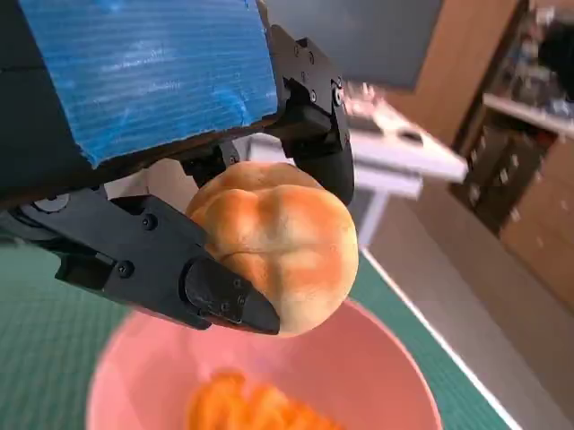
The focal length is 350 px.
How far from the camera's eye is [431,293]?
6.150 ft

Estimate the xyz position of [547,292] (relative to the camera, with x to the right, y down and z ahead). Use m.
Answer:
(1.642, 0.473, 2.185)

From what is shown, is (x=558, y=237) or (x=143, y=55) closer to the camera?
(x=143, y=55)

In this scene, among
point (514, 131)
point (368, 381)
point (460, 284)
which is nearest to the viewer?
point (368, 381)

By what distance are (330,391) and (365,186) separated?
91.7cm

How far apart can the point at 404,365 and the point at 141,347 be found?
17.5 cm

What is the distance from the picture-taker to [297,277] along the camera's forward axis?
0.110 m

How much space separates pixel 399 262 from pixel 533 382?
824mm

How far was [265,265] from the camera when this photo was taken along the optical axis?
0.111 meters

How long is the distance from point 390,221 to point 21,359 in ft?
8.120

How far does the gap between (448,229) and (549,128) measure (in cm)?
100.8

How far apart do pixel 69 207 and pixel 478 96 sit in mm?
3908

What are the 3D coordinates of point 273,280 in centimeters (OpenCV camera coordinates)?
(-0.4, 2.0, 11.0)

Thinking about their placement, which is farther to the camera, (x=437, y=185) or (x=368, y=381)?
(x=437, y=185)

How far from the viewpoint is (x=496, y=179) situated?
2777mm

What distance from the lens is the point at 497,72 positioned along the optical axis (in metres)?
3.205

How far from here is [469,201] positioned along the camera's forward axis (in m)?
3.023

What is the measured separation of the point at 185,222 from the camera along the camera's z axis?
0.301ft

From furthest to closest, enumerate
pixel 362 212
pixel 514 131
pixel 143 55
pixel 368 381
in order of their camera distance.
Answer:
1. pixel 514 131
2. pixel 362 212
3. pixel 368 381
4. pixel 143 55

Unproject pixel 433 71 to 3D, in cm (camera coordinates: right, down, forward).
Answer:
(133.2, -131.9, 314.7)

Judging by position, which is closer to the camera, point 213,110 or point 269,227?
point 213,110

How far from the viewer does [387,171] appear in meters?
1.125

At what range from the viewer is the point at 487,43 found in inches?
121.87
